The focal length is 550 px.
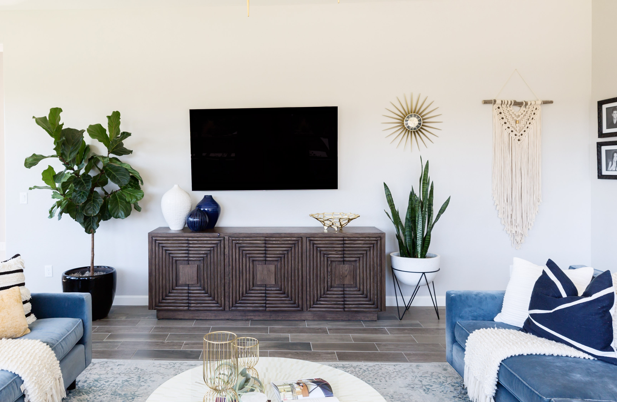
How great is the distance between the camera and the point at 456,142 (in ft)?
16.8

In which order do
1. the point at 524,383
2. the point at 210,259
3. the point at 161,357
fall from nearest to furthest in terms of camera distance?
1. the point at 524,383
2. the point at 161,357
3. the point at 210,259

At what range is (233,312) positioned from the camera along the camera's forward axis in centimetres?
458

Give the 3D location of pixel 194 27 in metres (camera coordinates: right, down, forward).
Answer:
(-1.05, -1.57, 4.98)

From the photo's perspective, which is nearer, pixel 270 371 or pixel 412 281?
pixel 270 371

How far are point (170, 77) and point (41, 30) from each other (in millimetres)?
1263

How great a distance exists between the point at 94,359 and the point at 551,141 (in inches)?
168

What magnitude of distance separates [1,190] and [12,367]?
16.2 feet

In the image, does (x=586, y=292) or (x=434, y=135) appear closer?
(x=586, y=292)

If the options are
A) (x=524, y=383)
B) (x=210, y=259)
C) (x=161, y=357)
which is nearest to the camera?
(x=524, y=383)

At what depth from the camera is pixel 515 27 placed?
5139mm

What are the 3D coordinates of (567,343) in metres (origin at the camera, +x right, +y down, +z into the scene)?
(1.19, 0.66, 2.61)

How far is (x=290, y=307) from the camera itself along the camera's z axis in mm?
4577

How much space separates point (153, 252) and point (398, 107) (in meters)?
2.53

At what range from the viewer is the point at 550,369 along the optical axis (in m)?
2.35

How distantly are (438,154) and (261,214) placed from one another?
1.70 metres

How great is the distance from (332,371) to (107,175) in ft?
9.86

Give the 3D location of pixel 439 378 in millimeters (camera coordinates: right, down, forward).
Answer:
(774, 1063, 3298)

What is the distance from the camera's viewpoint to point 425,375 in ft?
10.9

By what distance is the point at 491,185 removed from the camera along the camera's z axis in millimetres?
5118

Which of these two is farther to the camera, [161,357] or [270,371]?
[161,357]

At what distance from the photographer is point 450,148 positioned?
16.8 feet

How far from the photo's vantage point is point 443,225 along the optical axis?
5.12 m
